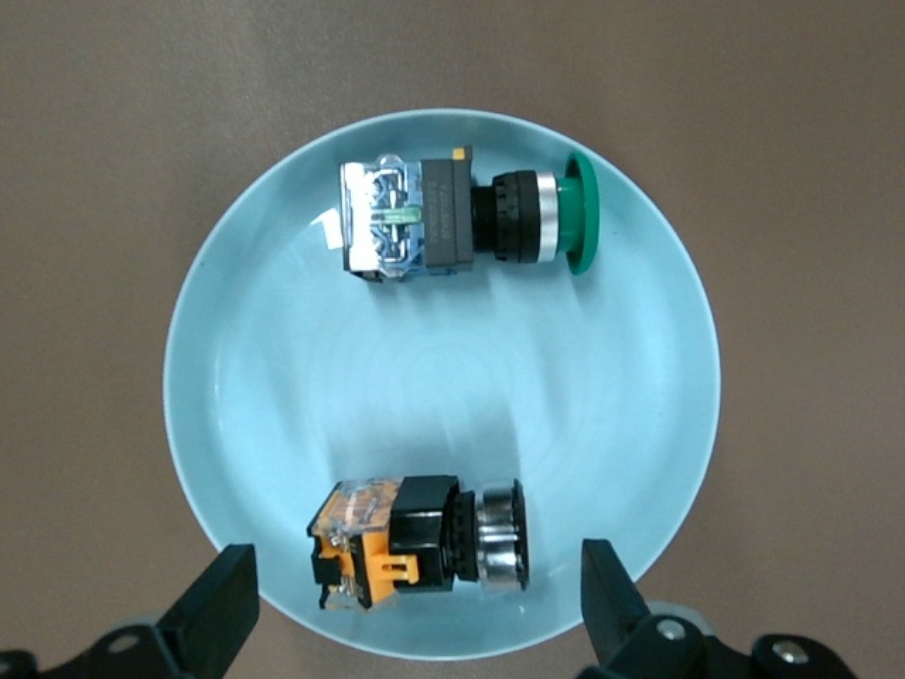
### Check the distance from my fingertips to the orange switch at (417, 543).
0.003 m

